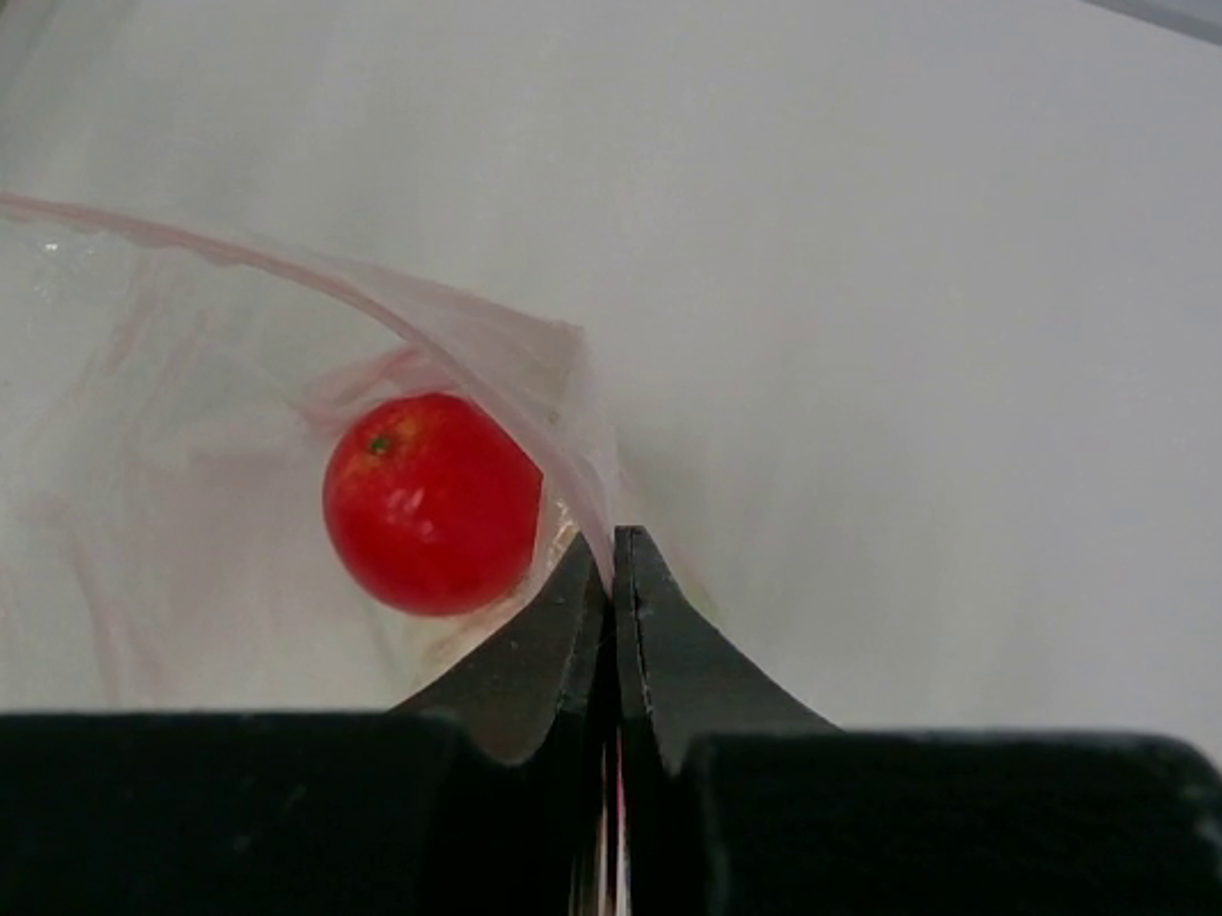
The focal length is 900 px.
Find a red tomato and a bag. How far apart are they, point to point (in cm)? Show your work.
Red tomato: pixel (430, 496), depth: about 30.1 cm
Bag: pixel (135, 391), depth: about 42.8 cm
Gap across the image: about 17.6 cm
Depth gap = 42.8 - 30.1 = 12.7 cm
Straight-line distance = sqrt(gap across the image^2 + depth gap^2) = sqrt(17.6^2 + 12.7^2) = 21.7 cm
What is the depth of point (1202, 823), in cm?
3.2
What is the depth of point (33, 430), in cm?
41.7
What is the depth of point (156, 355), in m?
0.43
